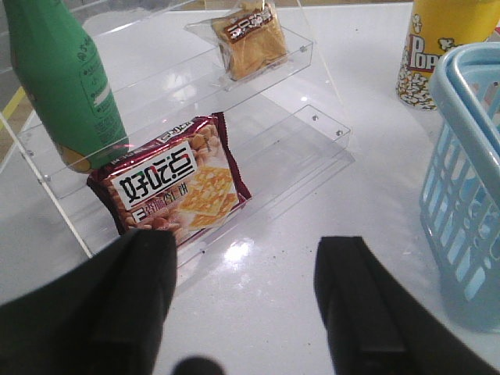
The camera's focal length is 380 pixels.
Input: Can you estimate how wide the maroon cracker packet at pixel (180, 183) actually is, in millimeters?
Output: 136 mm or so.
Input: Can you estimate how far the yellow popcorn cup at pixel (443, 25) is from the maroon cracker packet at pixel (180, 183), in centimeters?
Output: Looks like 38.1 cm.
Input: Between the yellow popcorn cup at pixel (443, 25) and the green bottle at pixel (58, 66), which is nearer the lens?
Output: I'd say the green bottle.
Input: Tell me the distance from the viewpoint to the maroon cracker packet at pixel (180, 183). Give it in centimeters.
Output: Somewhere near 37.9 cm.
